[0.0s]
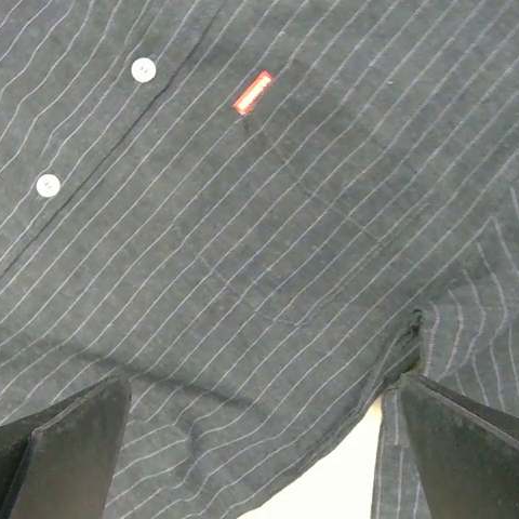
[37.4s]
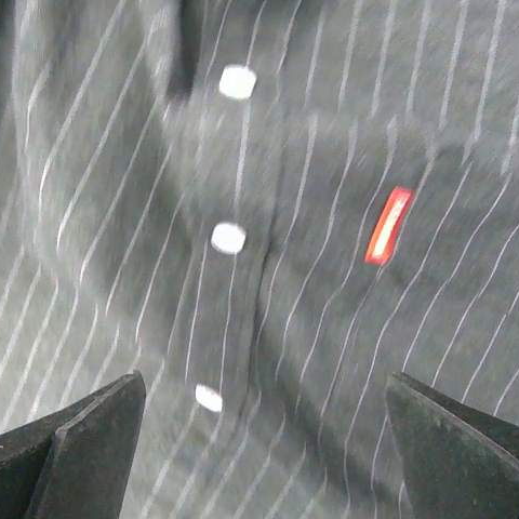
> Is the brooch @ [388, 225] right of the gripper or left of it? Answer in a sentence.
Horizontally, the brooch @ [388, 225] is offset from the gripper to the right.
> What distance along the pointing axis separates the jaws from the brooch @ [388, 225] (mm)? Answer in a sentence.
In the gripper's forward direction, the gap from the tips to the brooch @ [388, 225] measures 43 millimeters.
